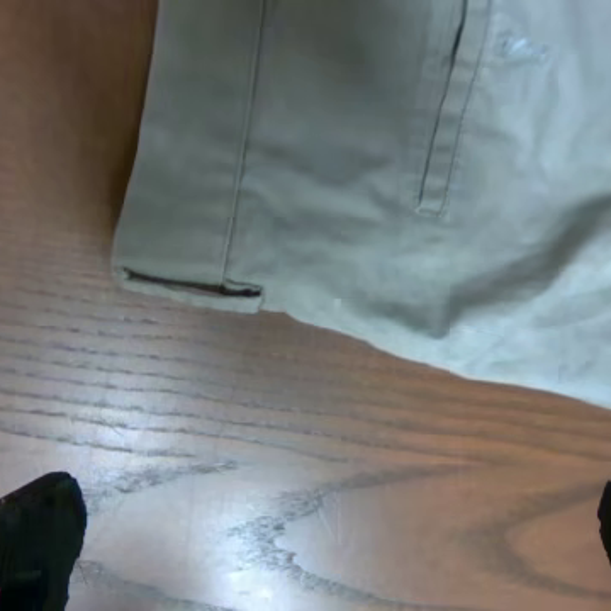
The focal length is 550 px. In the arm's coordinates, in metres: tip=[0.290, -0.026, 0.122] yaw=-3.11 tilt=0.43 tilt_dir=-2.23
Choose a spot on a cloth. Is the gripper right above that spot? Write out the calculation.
Cloth: at (547, 192)
Where the gripper would land: (249, 349)
Offset right in the image ≈ 0.132 m
Offset up in the image ≈ 0.066 m
Image right, in the arm's axes = (cos(yaw), sin(yaw)) = (cos(-3.11), sin(-3.11)) = (-1.000, -0.032)
Image up, in the arm's axes = (-sin(yaw), cos(yaw)) = (0.032, -1.000)
Move = offset right × image right + offset up × image up = 0.132 × (-1.000, -0.032) + 0.066 × (0.032, -1.000) = (-0.130, -0.070) m
Goal = tip + move = (0.290, -0.026) + (-0.130, -0.070) = (0.160, -0.096) m
Length of the move = √((-0.130)² + (-0.070)²) = 0.148 m
Lined up (within 0.02 m)? 0.148 ≥ 0.02, so no
